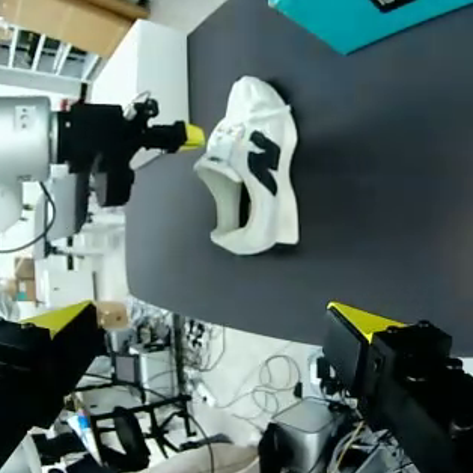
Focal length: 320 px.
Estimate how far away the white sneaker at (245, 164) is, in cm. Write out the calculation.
Real span ≈ 14.1 cm
Endpoints: (194, 166), (289, 164)
Apparent span = √((289 − 194)² + (166 − 164)²) = 95 px
Distance from the camera = focal length × real span ÷ apparent span = 320 × 14.1 ÷ 95 = 47.5 cm
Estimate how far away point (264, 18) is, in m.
0.545
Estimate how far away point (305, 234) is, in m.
0.451
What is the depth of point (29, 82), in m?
4.321
